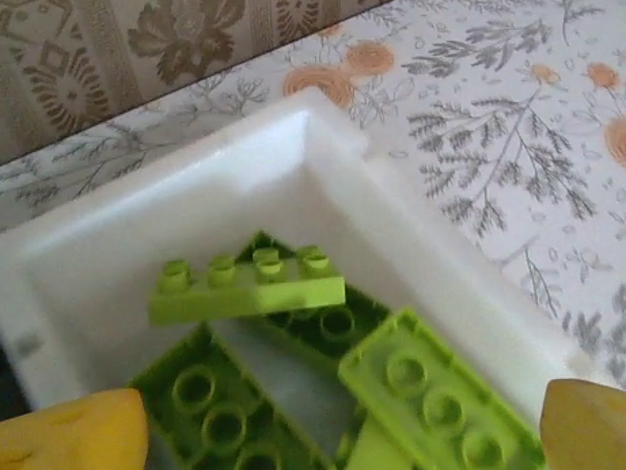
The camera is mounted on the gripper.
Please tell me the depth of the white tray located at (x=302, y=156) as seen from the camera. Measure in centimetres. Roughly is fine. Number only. 20
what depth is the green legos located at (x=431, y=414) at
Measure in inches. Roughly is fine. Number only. 6
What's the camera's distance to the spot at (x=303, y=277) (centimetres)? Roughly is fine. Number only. 18
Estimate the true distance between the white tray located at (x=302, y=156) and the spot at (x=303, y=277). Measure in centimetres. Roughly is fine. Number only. 5
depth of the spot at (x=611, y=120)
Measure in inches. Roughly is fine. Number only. 11
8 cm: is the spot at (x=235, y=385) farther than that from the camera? yes
